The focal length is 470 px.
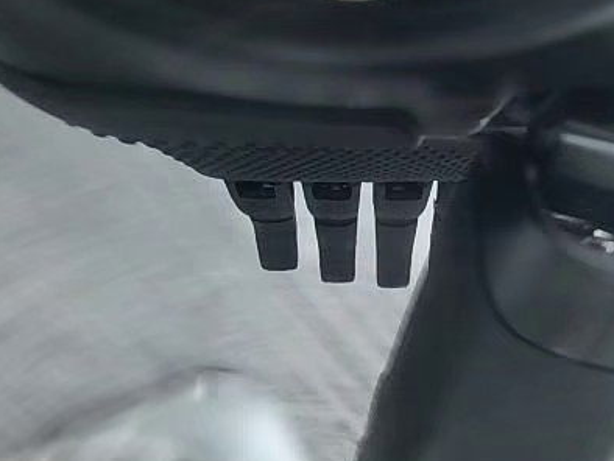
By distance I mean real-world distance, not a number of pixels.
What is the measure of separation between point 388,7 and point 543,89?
2.1cm

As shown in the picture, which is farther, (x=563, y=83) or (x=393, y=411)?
(x=393, y=411)

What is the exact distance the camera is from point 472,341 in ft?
0.205

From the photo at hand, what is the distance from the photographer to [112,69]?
0.062m

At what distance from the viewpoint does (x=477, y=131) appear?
0.200ft

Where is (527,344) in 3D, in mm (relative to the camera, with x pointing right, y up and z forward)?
(29, -15, 58)

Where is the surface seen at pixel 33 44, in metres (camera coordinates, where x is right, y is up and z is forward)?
(-0.031, 0.021, 0.061)

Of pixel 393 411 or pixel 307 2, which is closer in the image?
pixel 307 2

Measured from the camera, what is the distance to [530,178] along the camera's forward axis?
58mm

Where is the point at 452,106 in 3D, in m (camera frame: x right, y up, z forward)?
(0.018, 0.016, 0.057)

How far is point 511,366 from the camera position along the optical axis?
0.198 ft

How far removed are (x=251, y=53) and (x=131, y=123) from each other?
0.023m

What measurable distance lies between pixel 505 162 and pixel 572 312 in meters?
0.021

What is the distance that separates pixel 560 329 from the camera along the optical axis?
5.6cm

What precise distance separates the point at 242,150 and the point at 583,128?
0.055 m

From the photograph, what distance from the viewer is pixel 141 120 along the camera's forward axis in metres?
0.069

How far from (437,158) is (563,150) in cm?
2.6

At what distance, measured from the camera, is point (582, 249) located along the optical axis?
0.170 feet

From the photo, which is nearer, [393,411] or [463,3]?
[463,3]

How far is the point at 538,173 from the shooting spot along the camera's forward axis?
0.193 feet

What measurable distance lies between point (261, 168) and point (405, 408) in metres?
0.053
